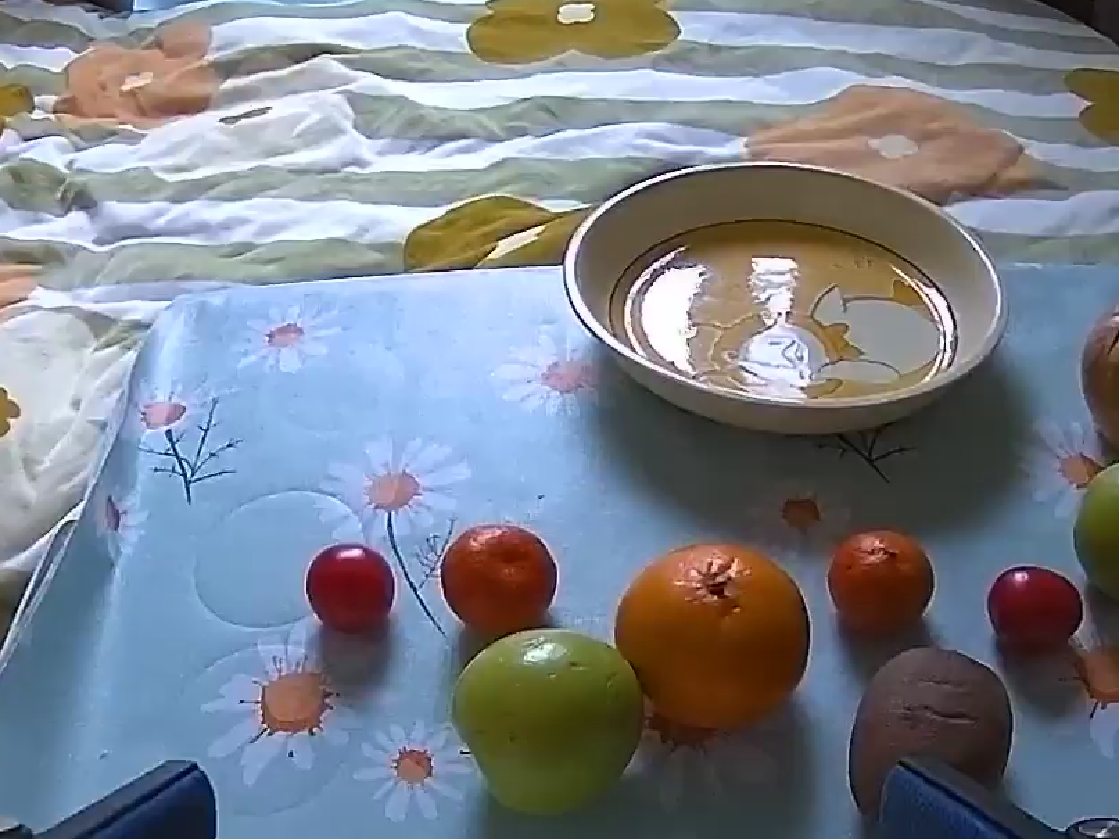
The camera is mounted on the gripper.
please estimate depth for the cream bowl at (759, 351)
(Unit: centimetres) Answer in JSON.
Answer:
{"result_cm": 43.8}
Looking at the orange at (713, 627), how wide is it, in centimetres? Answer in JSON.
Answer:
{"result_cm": 5.5}
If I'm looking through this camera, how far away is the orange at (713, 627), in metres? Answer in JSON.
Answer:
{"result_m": 0.296}
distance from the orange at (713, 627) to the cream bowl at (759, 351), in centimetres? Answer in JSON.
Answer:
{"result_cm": 18.3}
